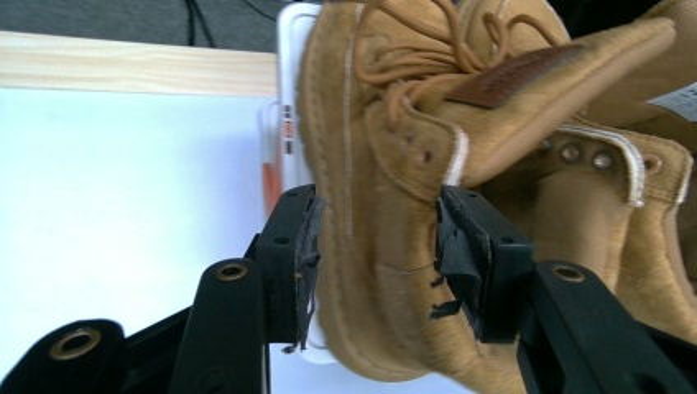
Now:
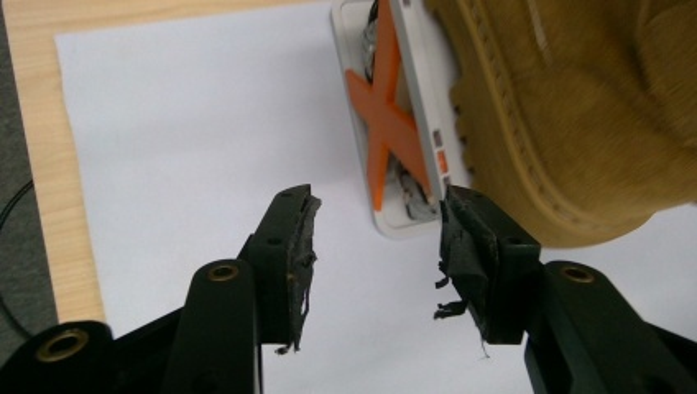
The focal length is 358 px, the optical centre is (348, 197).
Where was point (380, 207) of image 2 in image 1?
hidden
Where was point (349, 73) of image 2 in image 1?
[266, 165]
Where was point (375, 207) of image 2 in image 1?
hidden
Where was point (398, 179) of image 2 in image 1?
hidden
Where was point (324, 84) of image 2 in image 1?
[243, 171]
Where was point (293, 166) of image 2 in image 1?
[199, 243]
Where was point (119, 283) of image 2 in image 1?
out of view
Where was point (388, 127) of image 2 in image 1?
hidden
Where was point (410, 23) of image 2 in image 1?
[289, 169]
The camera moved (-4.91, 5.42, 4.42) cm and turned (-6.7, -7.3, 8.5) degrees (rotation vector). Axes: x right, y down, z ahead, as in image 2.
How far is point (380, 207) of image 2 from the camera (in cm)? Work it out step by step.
In image 1: hidden, so can't triangulate
Depth ≈ 34.9 cm
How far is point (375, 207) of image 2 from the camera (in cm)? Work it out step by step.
In image 1: hidden, so can't triangulate
Depth ≈ 35.0 cm
